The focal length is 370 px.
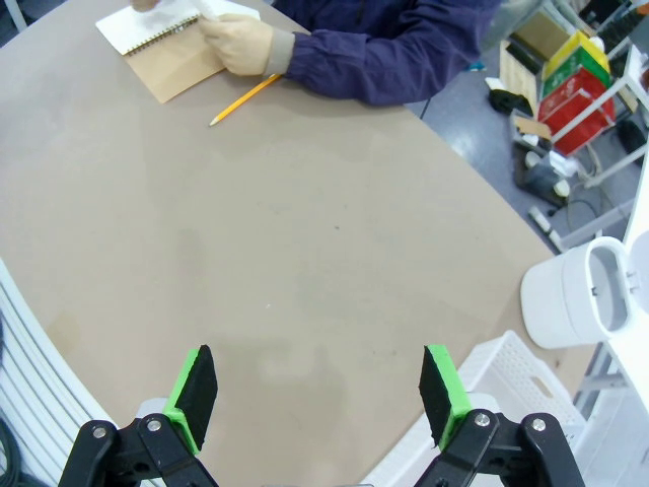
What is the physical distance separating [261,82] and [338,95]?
0.117 m

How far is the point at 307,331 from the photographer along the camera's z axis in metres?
0.417

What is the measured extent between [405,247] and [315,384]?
207 millimetres

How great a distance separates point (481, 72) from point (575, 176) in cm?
85.6

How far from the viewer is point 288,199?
0.459 metres

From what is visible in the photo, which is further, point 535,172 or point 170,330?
point 535,172

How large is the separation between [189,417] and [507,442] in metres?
0.093

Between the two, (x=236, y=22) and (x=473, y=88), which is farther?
(x=473, y=88)

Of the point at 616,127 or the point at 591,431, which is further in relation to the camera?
the point at 616,127

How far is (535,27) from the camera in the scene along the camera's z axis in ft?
6.506

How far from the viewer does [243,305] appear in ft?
1.350

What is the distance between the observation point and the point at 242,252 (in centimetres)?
42.9

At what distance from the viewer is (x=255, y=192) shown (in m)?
0.453

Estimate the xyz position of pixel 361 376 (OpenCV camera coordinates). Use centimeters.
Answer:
(4.3, 14.6, 41.4)

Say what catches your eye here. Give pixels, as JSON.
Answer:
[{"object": "white mesh basket", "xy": [517, 376]}]

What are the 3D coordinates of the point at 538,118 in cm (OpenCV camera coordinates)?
(129.6, -81.1, 186.3)

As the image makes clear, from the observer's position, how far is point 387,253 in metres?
0.465

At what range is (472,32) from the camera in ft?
1.499
